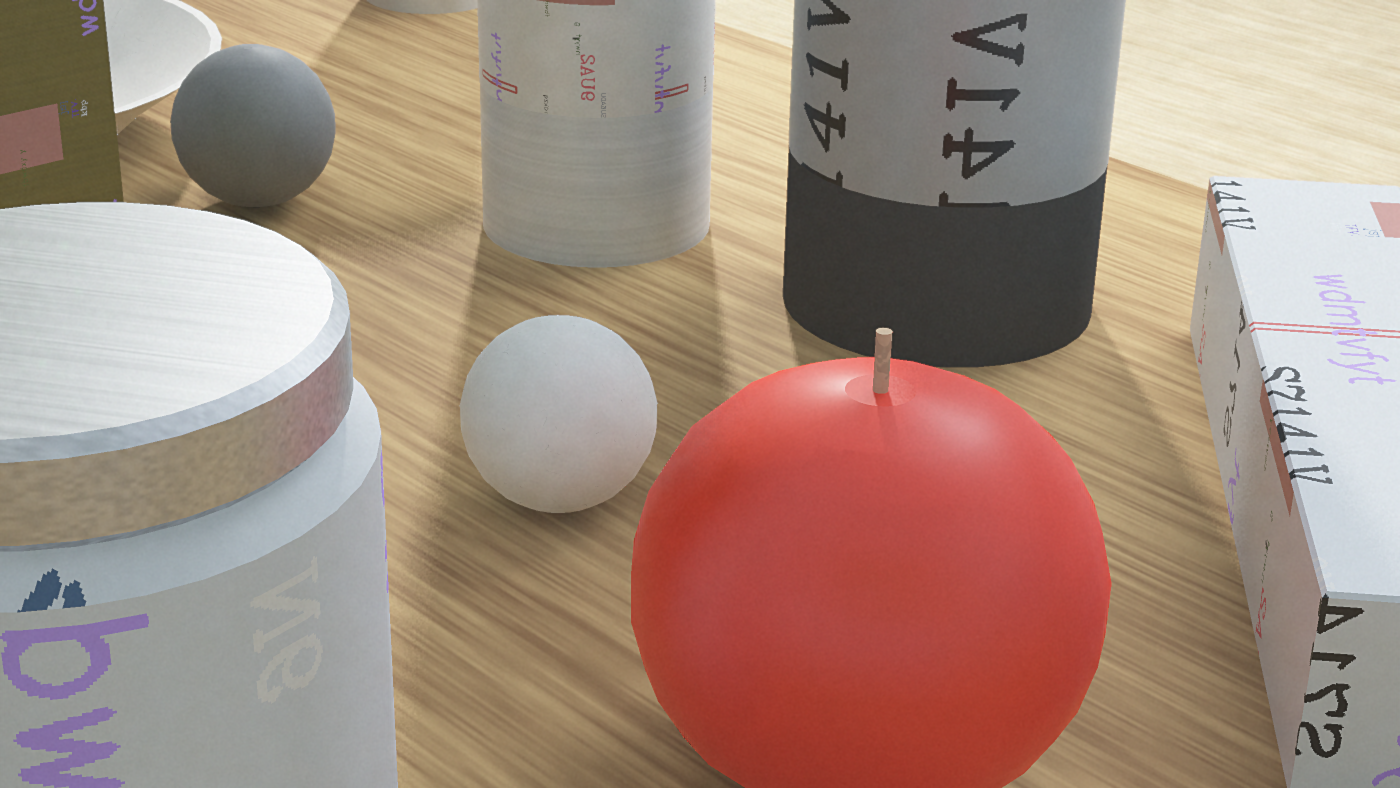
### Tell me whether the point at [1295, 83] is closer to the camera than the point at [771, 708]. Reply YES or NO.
NO

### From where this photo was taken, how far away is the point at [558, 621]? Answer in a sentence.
The camera sees the point at [558, 621] at a depth of 427 millimeters.

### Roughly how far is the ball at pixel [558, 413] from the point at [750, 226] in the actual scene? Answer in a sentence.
The point at [750, 226] lies at a distance from the ball at pixel [558, 413] of about 174 millimeters.

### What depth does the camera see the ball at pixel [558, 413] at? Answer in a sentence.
Seen from the camera, the ball at pixel [558, 413] lies at a depth of 439 millimeters.

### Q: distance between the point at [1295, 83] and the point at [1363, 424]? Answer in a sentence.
Measured point to point, the point at [1295, 83] and the point at [1363, 424] are 2512 millimeters apart.

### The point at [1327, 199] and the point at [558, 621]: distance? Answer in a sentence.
The point at [1327, 199] and the point at [558, 621] sit about 211 millimeters from each other.

